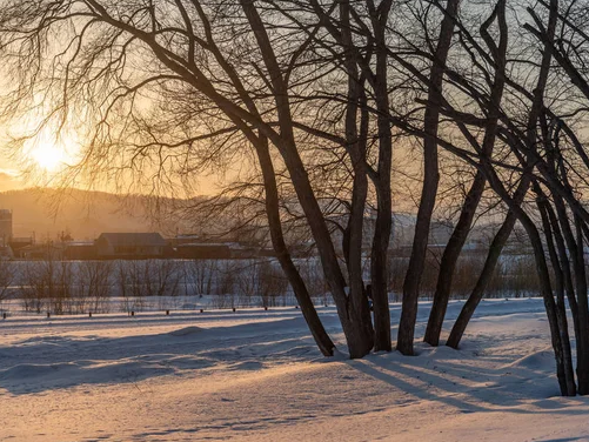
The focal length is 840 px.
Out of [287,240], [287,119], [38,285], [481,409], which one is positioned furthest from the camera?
[38,285]

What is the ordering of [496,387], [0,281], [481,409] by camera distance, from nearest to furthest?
1. [481,409]
2. [496,387]
3. [0,281]

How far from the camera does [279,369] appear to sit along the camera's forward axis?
1383 centimetres

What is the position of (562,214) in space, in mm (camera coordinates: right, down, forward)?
(3012, -73, 9514)

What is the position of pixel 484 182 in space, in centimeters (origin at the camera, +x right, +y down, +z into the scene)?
(307, -62, 1362)

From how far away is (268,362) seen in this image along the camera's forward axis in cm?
1548

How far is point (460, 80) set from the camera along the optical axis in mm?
8576

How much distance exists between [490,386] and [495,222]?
5121 mm

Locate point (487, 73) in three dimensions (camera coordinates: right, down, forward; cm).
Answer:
(220, -168, 962)

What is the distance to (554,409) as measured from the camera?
27.1 feet

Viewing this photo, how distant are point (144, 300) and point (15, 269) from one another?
111 feet

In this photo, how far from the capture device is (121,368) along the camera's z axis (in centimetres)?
1444

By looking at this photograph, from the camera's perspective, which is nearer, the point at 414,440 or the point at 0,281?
the point at 414,440

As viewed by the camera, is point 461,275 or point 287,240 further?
point 461,275

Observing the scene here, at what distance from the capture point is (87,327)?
25654mm

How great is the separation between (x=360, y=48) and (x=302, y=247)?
28.2ft

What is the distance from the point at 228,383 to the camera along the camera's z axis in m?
12.2

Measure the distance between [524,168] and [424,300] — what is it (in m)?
30.7

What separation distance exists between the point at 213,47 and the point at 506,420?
7844 mm

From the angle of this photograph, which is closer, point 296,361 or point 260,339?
point 296,361

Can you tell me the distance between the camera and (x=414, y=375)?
11954 millimetres

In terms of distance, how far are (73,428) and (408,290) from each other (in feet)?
22.0

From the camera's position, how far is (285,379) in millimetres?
11935
